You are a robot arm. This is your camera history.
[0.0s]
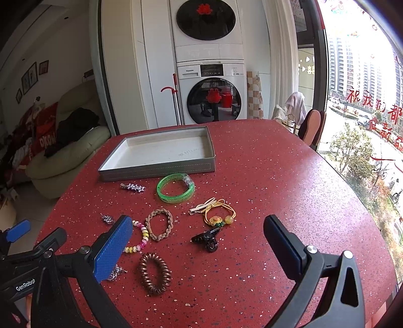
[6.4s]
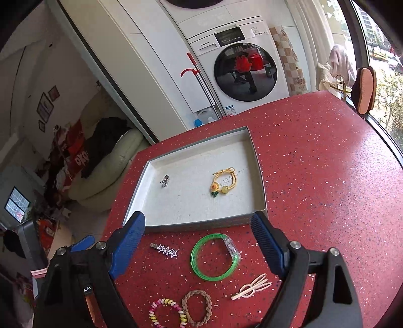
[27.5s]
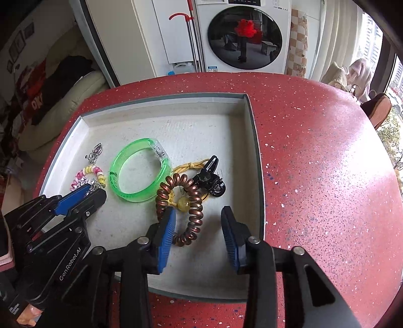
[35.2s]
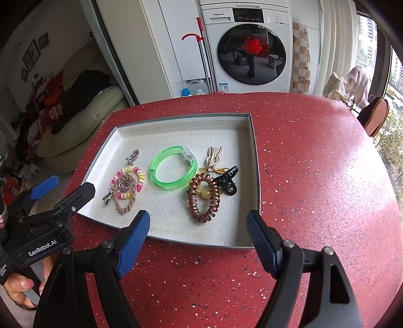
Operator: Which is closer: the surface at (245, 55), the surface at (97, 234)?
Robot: Looks like the surface at (97, 234).
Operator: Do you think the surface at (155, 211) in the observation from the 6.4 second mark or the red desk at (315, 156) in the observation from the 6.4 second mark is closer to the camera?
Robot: That's the red desk at (315, 156) in the observation from the 6.4 second mark.
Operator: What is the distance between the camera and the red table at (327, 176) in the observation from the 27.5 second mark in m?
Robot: About 0.136 meters from the camera.
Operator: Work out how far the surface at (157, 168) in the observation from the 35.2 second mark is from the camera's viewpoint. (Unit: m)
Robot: About 0.249 meters.
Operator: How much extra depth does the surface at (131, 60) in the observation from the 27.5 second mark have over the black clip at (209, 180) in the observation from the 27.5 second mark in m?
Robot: 0.508 meters farther.
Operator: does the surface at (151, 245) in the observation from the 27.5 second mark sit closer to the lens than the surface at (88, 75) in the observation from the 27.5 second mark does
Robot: yes
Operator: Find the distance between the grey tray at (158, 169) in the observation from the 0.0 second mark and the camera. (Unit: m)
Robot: Approximately 0.327 meters.
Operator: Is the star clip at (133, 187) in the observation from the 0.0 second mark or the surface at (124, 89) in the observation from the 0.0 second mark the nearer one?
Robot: The star clip at (133, 187) in the observation from the 0.0 second mark.
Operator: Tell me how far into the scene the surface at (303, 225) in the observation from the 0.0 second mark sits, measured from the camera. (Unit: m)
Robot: Somewhere near 0.196 meters.
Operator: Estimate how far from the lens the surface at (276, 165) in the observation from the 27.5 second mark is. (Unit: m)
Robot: 0.154 meters or so.
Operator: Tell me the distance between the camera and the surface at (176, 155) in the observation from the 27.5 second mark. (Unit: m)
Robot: 0.173 meters from the camera.
